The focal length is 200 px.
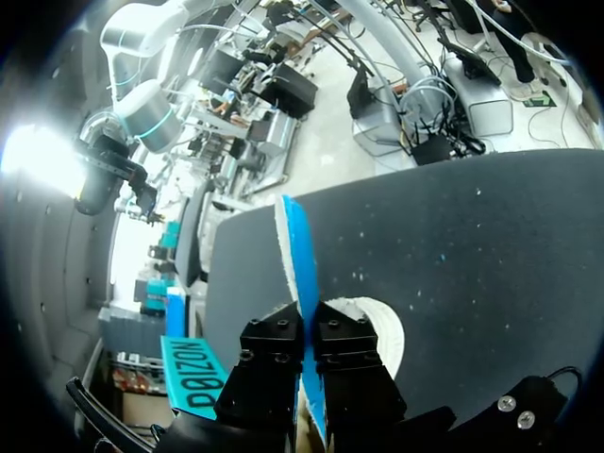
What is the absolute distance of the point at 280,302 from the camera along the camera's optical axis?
0.920ft

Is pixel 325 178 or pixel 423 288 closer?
pixel 423 288

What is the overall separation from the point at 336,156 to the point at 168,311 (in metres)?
1.645

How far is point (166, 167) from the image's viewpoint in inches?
62.78

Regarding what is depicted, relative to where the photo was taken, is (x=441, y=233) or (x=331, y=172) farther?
(x=331, y=172)

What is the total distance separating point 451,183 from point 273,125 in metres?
1.895

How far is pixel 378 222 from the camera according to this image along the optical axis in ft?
0.634

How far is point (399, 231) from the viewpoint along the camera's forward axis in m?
0.173

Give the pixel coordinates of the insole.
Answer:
(294,254)

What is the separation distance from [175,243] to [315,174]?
6.635 ft

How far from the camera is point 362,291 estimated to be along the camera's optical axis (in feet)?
0.617

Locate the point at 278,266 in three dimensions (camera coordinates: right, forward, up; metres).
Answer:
(-0.045, 0.303, -0.053)

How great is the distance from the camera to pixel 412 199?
0.555 feet

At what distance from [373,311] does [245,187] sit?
2453mm

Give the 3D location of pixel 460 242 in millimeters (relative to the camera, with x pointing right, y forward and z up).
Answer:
(124, 128, -8)

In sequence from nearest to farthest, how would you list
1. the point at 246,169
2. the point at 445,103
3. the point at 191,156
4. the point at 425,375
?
the point at 425,375 < the point at 445,103 < the point at 246,169 < the point at 191,156

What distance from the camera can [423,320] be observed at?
13.5 centimetres

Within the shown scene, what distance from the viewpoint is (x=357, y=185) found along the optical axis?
0.227 metres
